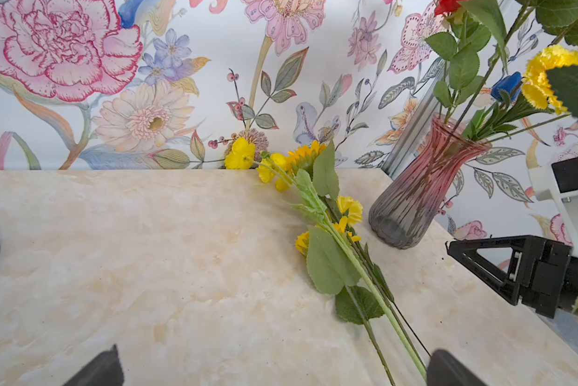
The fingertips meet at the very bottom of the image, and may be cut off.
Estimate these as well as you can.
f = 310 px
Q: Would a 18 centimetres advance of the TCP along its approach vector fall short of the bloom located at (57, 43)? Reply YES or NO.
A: YES.
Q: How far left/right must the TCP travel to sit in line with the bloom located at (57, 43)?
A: Left 25.3 centimetres.
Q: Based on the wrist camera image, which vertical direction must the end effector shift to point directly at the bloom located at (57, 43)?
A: Up.
